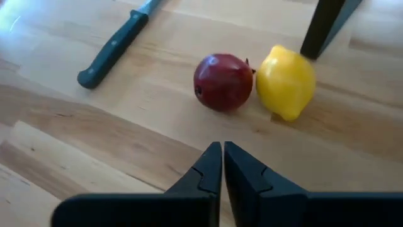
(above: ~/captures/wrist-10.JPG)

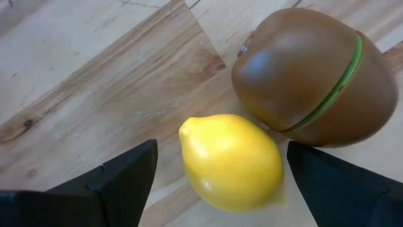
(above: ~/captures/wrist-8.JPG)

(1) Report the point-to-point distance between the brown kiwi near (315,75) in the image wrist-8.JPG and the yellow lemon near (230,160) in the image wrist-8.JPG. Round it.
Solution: roughly 5 cm
